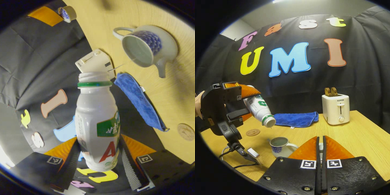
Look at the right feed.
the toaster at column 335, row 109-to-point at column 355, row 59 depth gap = 12.1 centimetres
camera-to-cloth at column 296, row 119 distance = 50.9 centimetres
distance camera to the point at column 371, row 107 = 41.8 centimetres
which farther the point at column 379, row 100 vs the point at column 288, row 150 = the point at column 379, row 100
